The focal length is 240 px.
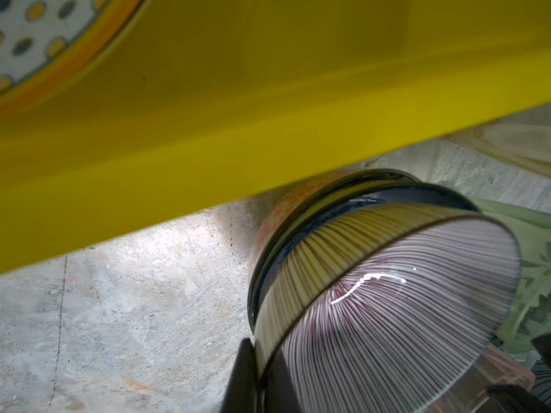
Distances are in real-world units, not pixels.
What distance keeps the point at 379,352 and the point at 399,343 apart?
1.1 centimetres

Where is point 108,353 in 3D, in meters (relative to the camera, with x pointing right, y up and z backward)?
(-0.117, -0.096, -0.157)

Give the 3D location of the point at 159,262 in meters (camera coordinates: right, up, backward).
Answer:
(-0.074, -0.033, -0.148)

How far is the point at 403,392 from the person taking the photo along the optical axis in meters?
0.13

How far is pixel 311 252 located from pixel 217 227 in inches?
3.44

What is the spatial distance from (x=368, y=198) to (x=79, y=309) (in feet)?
0.57

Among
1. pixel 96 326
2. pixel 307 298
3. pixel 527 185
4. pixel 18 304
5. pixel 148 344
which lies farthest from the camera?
pixel 527 185

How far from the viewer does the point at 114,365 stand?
163 millimetres

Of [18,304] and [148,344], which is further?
[148,344]

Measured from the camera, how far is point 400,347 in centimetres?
13.5

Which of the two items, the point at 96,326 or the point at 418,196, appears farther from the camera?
the point at 96,326

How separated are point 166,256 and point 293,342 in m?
0.09

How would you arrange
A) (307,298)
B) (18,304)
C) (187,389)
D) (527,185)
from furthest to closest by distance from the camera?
(527,185) → (187,389) → (18,304) → (307,298)

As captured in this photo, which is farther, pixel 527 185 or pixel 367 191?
pixel 527 185

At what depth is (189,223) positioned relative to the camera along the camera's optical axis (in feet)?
0.48

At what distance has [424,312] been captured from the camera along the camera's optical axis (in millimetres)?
132

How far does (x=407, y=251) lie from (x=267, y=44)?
0.12 metres

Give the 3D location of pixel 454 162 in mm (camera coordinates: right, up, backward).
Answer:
(147, 33, -215)

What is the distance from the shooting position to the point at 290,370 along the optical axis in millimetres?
121

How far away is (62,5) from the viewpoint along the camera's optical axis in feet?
0.20

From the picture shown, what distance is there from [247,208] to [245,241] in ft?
0.08

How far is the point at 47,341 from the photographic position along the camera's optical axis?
0.453 feet

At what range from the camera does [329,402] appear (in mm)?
122
